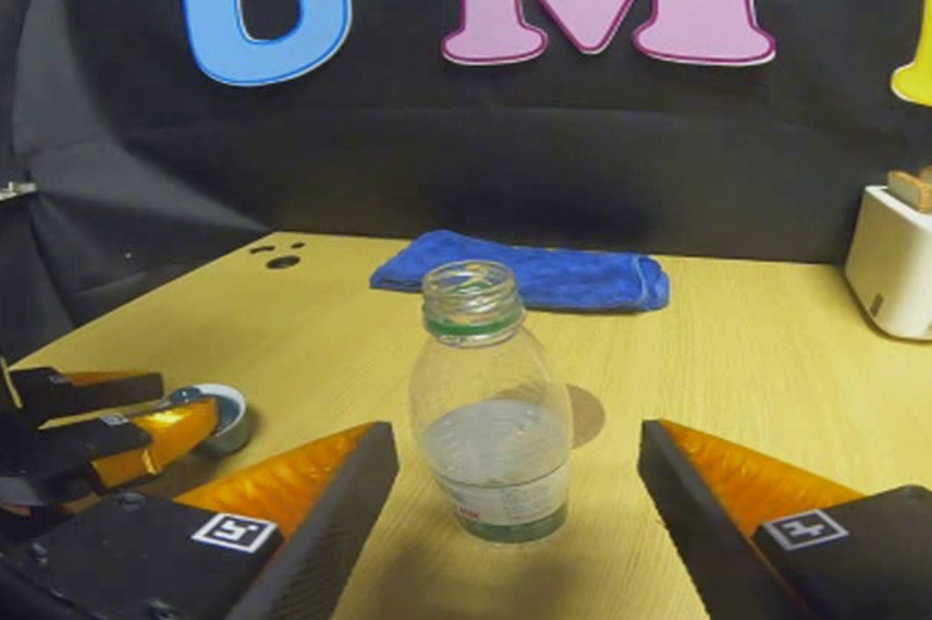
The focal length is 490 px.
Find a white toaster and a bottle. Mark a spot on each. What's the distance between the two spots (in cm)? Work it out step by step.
White toaster: at (925, 257), depth: about 36.7 cm
Bottle: at (491, 399), depth: about 16.6 cm
Offset in the image plane: about 42.8 cm
Depth offset = 36.7 - 16.6 = 20.1 cm
Total distance = sqrt(offset in the image plane^2 + depth offset^2) = sqrt(42.8^2 + 20.1^2) = 47.3 cm
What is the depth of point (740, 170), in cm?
56.2
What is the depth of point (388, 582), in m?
0.23
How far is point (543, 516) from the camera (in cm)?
20.4
